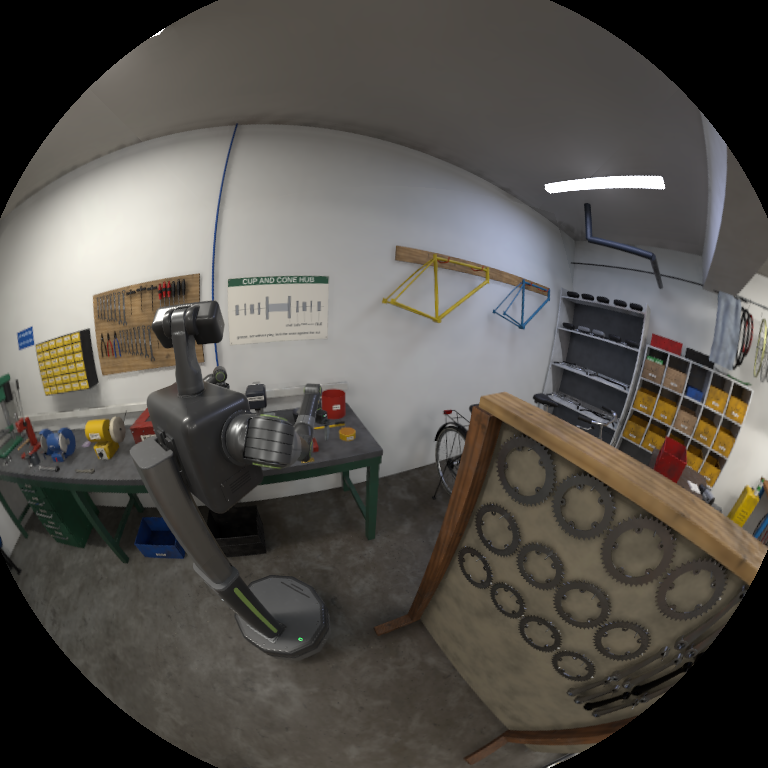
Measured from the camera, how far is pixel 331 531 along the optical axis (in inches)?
68.14

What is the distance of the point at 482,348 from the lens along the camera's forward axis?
244.1 centimetres

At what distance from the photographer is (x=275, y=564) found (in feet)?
4.434

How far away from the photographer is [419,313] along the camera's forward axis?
74.79 inches

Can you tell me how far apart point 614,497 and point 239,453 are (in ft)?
2.451

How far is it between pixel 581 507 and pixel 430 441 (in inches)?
87.14

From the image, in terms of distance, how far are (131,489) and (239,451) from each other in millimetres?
1252

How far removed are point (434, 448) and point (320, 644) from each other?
2140mm

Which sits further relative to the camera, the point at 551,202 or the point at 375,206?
the point at 551,202

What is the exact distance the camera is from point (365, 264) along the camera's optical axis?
168.4cm

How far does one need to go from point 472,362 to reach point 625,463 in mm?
2228

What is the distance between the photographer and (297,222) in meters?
1.381

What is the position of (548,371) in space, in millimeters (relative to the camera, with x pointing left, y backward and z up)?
(-2392, -3127, 182)

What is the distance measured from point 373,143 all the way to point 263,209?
39.98 inches

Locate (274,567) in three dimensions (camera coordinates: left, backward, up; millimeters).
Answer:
(769, -1325, -1289)

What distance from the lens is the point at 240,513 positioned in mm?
1560

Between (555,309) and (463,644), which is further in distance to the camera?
(555,309)

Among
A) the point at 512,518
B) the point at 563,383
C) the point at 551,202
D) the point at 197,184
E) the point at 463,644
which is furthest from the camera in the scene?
the point at 563,383

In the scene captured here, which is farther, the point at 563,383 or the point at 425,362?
the point at 563,383

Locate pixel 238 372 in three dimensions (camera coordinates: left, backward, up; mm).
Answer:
(1011, -1552, 80)

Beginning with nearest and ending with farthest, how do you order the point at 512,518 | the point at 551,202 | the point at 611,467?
the point at 611,467
the point at 512,518
the point at 551,202

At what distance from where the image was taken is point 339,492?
7.133ft

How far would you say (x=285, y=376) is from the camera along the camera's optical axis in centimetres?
171.3
